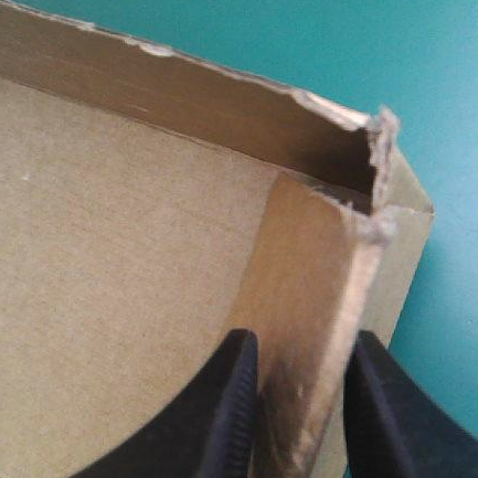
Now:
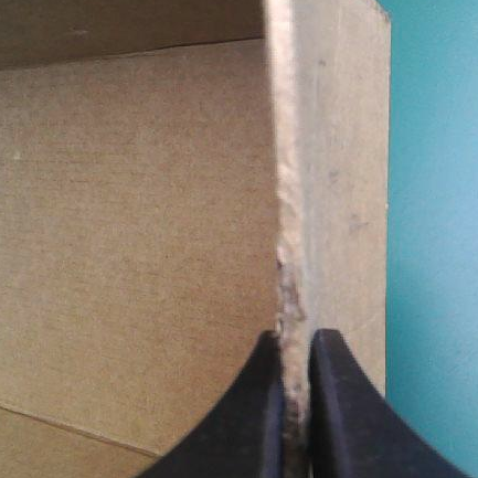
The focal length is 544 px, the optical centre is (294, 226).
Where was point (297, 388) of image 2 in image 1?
moved
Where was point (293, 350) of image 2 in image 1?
moved
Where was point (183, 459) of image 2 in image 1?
on the gripper
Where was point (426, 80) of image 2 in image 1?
out of view
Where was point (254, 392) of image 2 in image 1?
on the gripper
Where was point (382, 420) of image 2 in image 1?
on the gripper
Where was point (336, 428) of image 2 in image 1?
on the gripper
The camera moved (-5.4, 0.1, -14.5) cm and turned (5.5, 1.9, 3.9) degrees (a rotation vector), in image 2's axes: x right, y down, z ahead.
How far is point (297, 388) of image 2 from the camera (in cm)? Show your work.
Match in image 1: it moved, so can't triangulate
Depth ≈ 10.1 cm
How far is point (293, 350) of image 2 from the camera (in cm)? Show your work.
Match in image 1: it moved, so can't triangulate
Depth ≈ 10.2 cm
